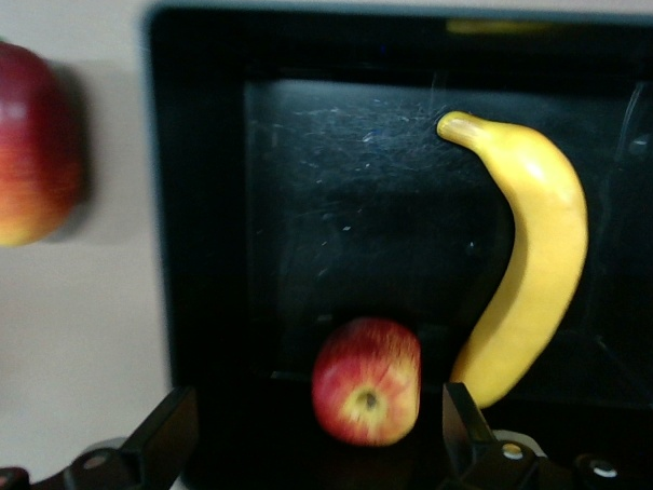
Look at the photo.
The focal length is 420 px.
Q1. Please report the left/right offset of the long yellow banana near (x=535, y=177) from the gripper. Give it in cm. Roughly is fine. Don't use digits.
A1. Eleven centimetres to the right

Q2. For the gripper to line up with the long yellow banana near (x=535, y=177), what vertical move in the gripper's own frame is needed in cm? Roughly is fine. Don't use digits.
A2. Nine centimetres up

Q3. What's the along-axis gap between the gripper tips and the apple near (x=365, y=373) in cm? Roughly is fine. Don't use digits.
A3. Seven centimetres

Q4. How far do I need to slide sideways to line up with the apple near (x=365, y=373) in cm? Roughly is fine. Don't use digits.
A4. Two centimetres to the right

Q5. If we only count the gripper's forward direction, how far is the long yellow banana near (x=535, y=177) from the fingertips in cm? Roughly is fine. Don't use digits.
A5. Seven centimetres

